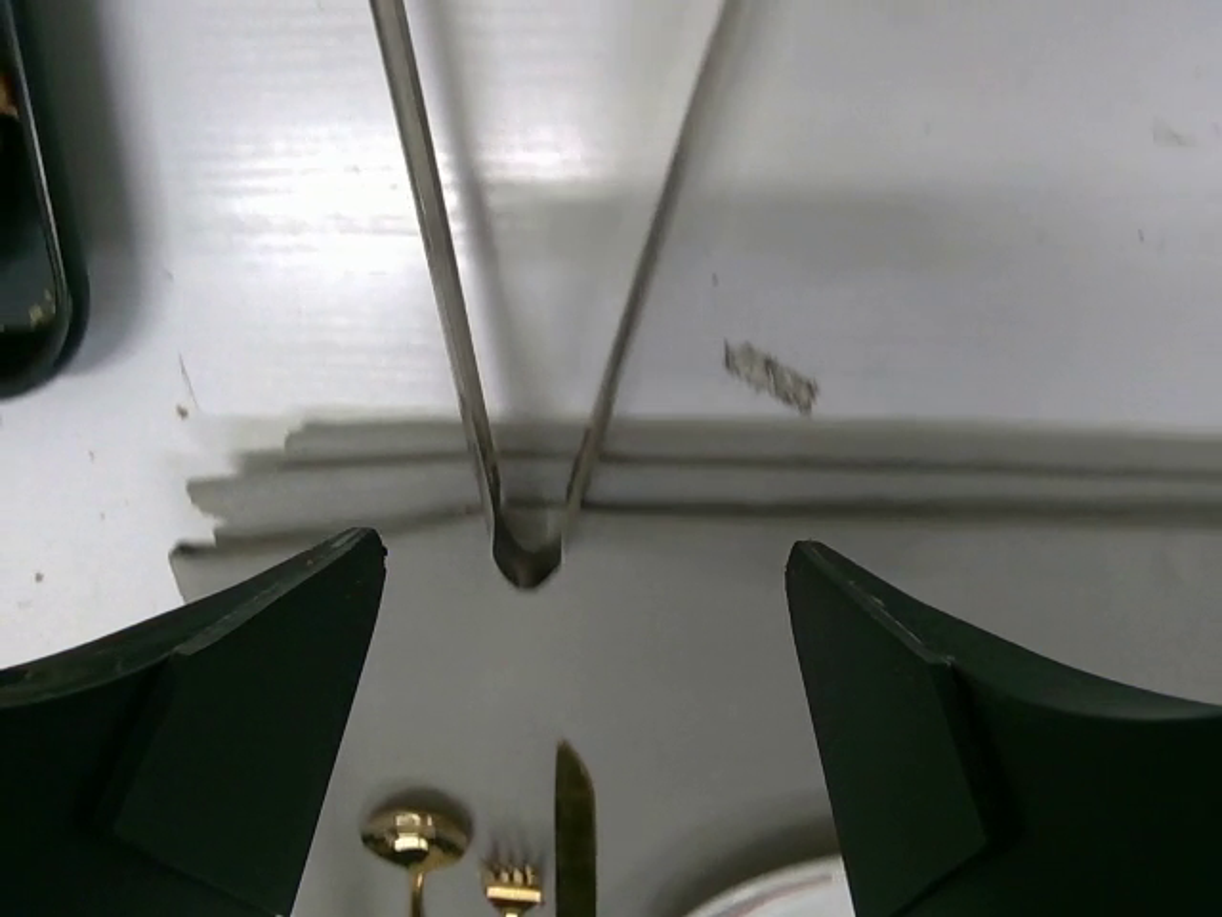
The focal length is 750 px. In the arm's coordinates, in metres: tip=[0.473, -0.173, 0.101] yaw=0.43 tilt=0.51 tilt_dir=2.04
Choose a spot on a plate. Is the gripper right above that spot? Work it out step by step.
Plate: at (812, 889)
Going straight down, the gripper lands at: (598, 425)
Error right in the picture: about 0.078 m
Error up in the picture: about -0.177 m
Picture right, in the arm's axes = (cos(yaw), sin(yaw)) = (cos(0.43), sin(0.43)) = (0.909, 0.417)
Picture up, in the arm's axes = (-sin(yaw), cos(yaw)) = (-0.417, 0.909)
Move = error right * picture right + error up * picture up = 0.078 * (0.909, 0.417) + (-0.177) * (-0.417, 0.909) = (0.145, -0.128) m
New position = tip + move = (0.473, -0.173) + (0.145, -0.128) = (0.618, -0.301) m
Length of the move = sqrt(0.145^2 + (-0.128)^2) = 0.193 m
Lined up (within 0.02 m)? 0.193 >= 0.02, so no
